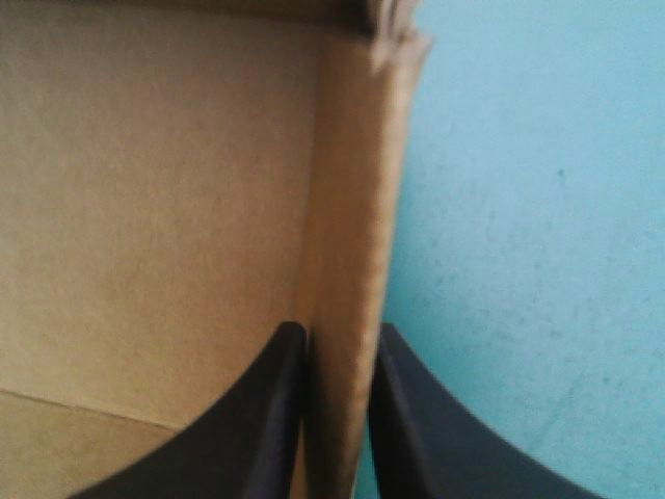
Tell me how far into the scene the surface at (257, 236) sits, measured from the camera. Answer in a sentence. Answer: The range from the camera to the surface at (257, 236) is 17.2 cm.
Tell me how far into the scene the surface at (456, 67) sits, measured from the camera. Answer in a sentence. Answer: The range from the camera to the surface at (456, 67) is 23.2 cm.
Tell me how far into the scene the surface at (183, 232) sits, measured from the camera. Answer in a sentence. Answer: The range from the camera to the surface at (183, 232) is 17.4 cm.
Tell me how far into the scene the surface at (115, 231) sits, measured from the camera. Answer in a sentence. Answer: The range from the camera to the surface at (115, 231) is 17.5 cm.
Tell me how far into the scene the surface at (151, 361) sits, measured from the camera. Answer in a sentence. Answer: The range from the camera to the surface at (151, 361) is 18.5 cm.
